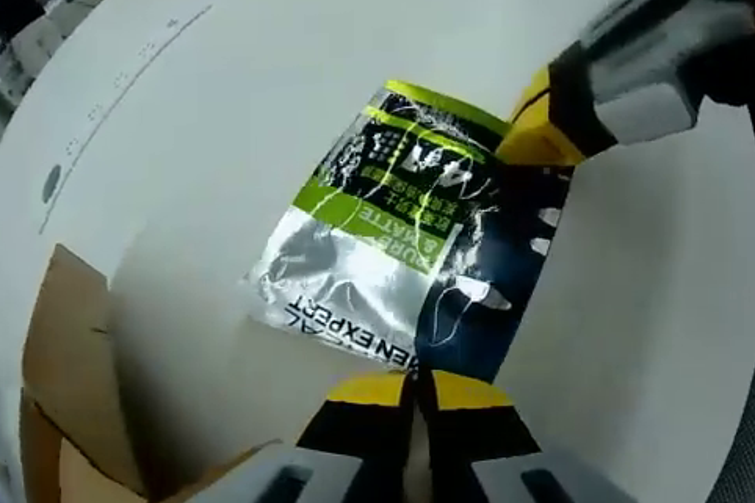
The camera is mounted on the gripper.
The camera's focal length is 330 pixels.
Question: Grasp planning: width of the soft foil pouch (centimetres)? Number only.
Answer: 11.9

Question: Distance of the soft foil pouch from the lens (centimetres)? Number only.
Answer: 14.4

